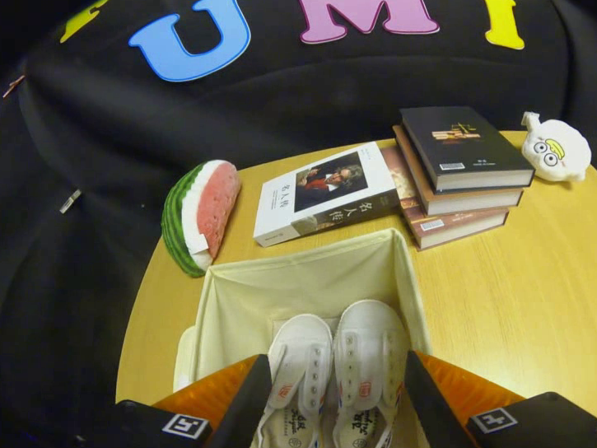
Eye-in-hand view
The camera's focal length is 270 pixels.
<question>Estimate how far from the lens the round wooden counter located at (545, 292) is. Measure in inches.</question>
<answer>Roughly 9.8in</answer>
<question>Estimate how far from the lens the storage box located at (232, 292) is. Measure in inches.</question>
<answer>Roughly 10.8in</answer>
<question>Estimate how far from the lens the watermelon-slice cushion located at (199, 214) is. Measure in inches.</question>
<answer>Roughly 18.8in</answer>
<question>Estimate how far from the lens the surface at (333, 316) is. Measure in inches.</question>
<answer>Roughly 11.7in</answer>
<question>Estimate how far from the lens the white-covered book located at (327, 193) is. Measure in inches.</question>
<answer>Roughly 17.9in</answer>
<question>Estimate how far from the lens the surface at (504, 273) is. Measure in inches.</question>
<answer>Roughly 11.8in</answer>
